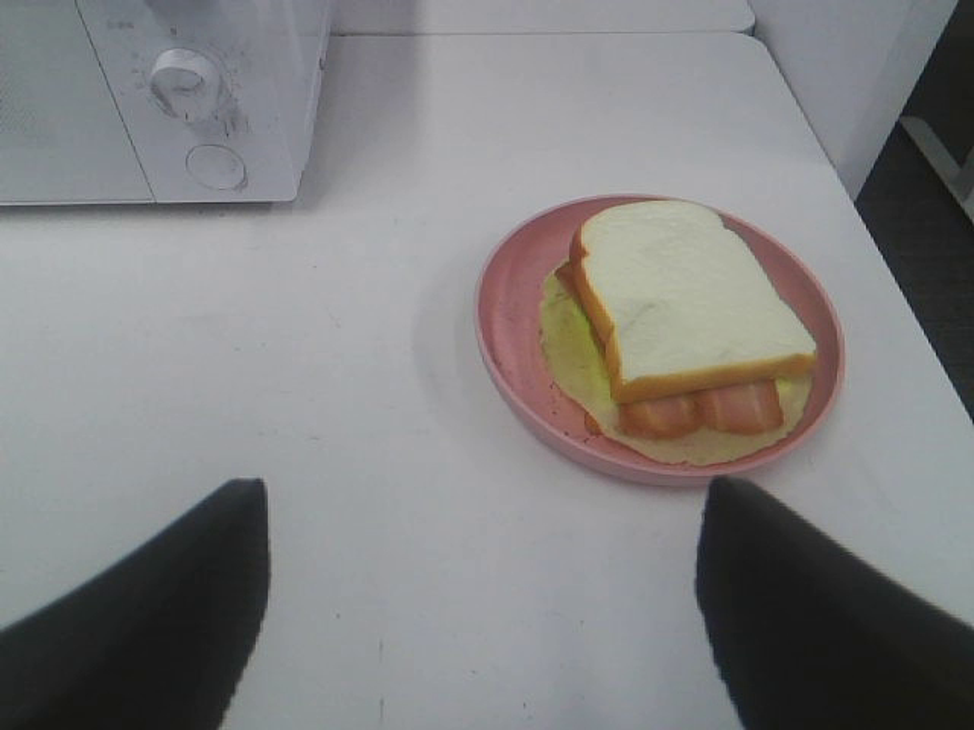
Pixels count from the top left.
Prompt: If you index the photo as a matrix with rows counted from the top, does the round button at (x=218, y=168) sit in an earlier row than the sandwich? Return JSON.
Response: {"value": "yes"}

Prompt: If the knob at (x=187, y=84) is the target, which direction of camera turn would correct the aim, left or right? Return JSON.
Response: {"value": "left"}

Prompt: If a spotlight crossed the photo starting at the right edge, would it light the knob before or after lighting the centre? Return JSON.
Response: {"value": "after"}

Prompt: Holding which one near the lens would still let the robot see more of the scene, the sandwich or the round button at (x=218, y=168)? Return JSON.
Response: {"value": "the round button"}

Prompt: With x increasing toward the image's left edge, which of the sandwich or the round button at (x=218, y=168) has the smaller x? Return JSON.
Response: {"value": "the sandwich"}

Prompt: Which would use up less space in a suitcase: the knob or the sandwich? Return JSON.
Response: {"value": "the knob"}

